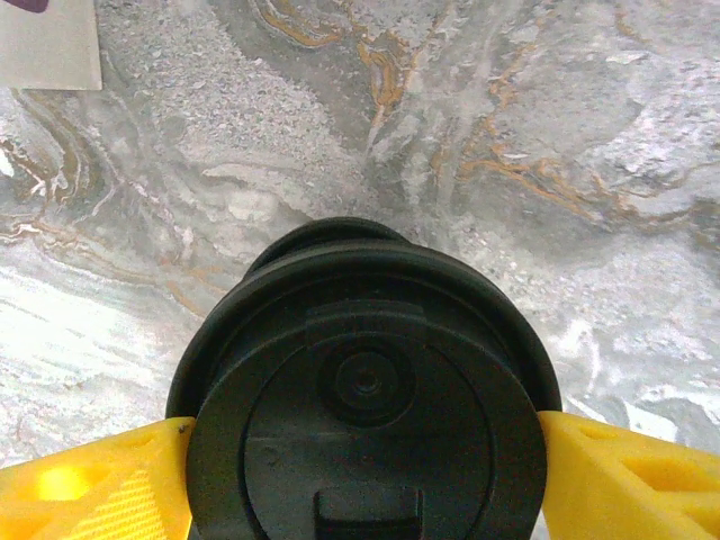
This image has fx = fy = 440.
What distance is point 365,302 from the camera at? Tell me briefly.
Somewhere near 8.1 cm.
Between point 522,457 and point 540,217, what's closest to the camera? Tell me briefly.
I'd say point 522,457.
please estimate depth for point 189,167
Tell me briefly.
It's about 21.0 cm away.
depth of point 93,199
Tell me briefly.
That's 21.8 cm.
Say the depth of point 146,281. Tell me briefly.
Around 22.8 cm.
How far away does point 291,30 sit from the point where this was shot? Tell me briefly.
Close to 19.1 cm.
